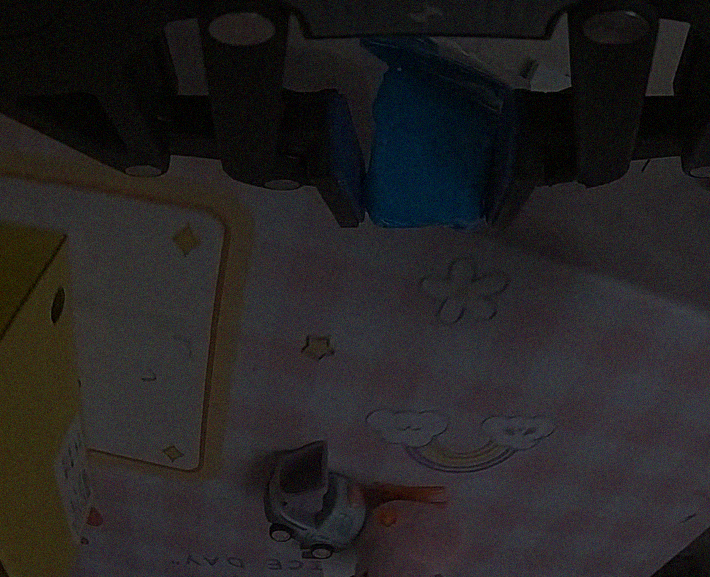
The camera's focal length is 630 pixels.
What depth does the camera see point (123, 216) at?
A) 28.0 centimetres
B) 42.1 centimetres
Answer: A) 28.0 centimetres
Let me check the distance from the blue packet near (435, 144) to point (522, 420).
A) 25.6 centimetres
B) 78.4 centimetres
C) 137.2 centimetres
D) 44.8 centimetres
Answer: A) 25.6 centimetres
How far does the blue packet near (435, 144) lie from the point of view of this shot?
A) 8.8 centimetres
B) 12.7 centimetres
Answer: B) 12.7 centimetres
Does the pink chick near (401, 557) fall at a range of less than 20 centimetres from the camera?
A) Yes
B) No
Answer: B) No
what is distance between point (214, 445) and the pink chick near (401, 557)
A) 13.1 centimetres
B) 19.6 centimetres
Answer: A) 13.1 centimetres
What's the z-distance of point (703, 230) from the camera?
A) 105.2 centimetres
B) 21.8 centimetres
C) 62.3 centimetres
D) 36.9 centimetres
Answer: D) 36.9 centimetres
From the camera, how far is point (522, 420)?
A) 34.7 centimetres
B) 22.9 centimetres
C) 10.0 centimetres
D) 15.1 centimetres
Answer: A) 34.7 centimetres
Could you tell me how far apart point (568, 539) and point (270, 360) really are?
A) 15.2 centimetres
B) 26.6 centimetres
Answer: B) 26.6 centimetres
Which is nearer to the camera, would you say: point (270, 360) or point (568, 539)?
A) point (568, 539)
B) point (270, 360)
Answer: B) point (270, 360)
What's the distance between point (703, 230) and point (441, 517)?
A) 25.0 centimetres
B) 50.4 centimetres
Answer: A) 25.0 centimetres
